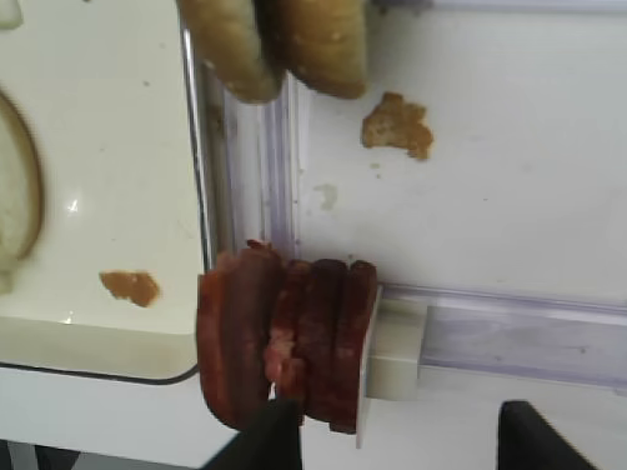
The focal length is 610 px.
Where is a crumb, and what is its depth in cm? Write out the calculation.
Location: (392, 124)
Edge pixels: (368, 117), (430, 131)
Size in pixels = sqrt((430 - 368)^2 + (131 - 117)^2) = 64 px
Real size: about 2.3 cm
Depth = focal length * real size / size in pixels = 610 * 2.3 / 64 = 21.9 cm
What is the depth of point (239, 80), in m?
0.150
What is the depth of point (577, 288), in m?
0.229
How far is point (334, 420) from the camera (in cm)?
20.2
